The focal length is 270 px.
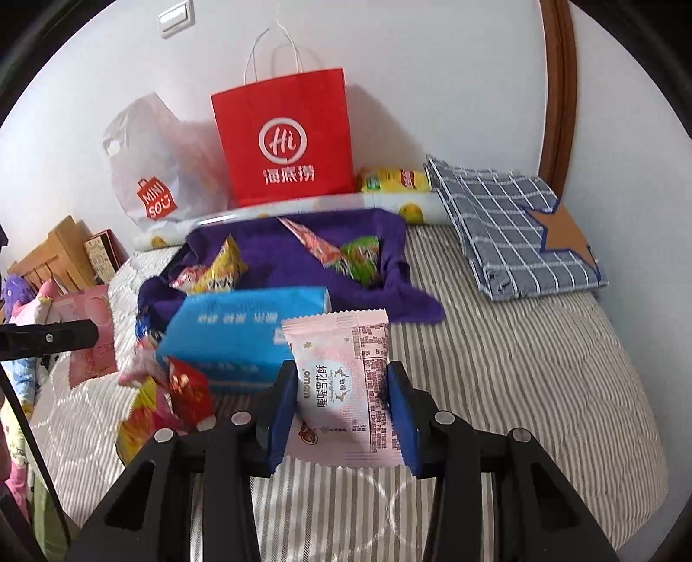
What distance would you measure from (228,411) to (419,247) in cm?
33.2

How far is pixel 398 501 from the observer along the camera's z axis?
15.0cm

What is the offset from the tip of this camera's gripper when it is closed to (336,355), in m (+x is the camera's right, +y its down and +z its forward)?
(-0.003, -0.013, -0.014)

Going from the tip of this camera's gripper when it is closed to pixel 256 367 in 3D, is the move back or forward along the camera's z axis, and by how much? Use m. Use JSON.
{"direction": "forward", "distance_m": 0.060}

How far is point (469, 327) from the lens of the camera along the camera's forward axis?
10.39 inches

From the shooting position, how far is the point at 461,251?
1.214 feet

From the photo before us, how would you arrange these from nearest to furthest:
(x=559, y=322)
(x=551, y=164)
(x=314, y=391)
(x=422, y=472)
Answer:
(x=422, y=472), (x=314, y=391), (x=559, y=322), (x=551, y=164)

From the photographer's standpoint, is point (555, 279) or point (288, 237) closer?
point (555, 279)

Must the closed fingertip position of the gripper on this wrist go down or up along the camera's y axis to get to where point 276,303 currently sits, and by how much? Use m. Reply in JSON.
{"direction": "up", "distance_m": 0.034}

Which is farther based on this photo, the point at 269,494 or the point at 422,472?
the point at 269,494

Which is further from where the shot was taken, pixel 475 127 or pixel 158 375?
pixel 475 127

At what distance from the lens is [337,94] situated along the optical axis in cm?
31.2

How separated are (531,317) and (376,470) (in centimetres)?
24.8

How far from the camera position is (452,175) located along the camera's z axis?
1.238 ft

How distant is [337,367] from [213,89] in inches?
23.43

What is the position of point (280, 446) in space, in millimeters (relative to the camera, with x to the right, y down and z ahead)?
(-20, 48, 77)

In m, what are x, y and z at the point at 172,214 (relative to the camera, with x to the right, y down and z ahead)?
(-0.340, -0.173, 0.436)

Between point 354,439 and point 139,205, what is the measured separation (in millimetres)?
603

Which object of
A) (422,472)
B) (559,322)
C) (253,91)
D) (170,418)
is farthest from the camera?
(253,91)

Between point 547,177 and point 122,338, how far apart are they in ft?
2.889

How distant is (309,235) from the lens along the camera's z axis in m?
0.379

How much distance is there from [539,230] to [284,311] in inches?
16.10

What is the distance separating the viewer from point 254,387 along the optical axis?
0.708 ft

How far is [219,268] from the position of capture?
0.292 meters

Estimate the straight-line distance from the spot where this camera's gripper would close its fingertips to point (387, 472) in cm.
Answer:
10.6

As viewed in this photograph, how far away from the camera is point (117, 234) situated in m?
0.626

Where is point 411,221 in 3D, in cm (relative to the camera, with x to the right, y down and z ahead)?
(11.5, -13.1, 41.6)
